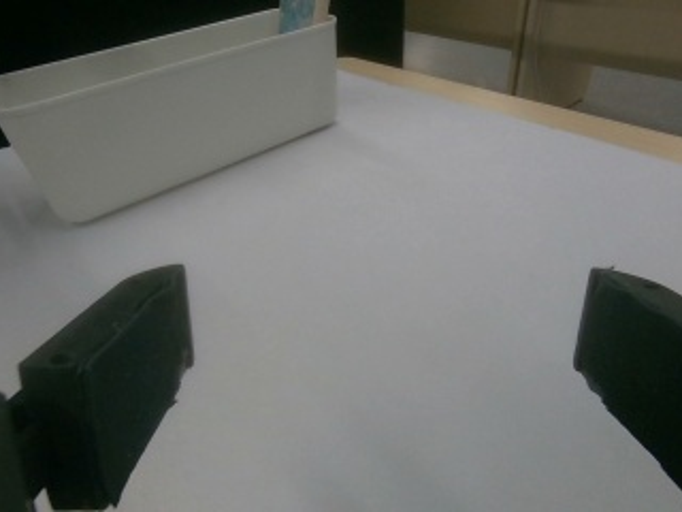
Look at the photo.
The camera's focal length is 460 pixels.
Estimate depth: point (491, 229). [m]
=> 0.307 meters
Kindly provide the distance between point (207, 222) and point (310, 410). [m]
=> 0.180 meters
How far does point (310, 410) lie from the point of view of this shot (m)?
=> 0.212 meters
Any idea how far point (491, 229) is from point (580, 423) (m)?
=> 0.142 meters
